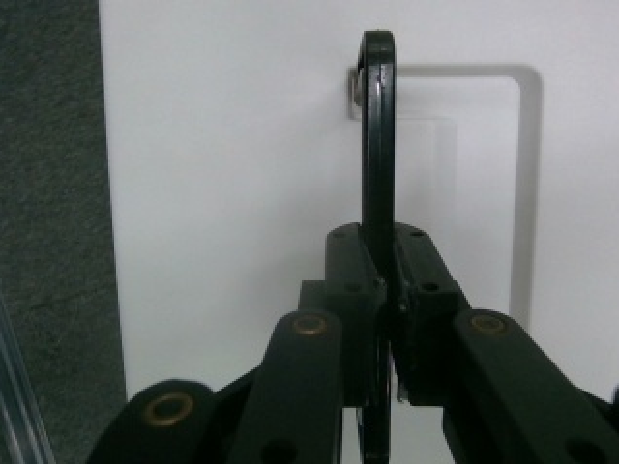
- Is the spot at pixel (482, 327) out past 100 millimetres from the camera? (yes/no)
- No.
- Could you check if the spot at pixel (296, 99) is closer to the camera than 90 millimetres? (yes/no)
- No.
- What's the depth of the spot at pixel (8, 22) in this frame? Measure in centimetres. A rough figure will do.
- 90 centimetres.
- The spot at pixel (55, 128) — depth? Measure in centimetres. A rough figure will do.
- 93 centimetres.
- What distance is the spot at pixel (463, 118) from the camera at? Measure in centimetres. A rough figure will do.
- 19 centimetres.
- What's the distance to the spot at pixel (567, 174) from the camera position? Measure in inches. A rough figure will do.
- 8 inches.
